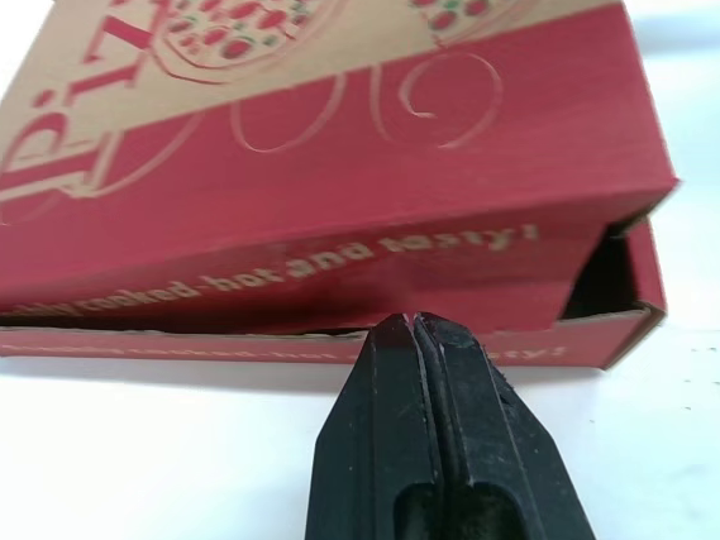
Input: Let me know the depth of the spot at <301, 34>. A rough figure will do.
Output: Around 0.13 m
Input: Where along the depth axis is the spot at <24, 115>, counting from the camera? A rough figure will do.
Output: Around 0.18 m
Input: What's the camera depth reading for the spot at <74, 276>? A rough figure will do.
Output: Around 0.12 m
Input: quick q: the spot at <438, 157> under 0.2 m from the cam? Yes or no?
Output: Yes
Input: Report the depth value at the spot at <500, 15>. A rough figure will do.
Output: Around 0.10 m
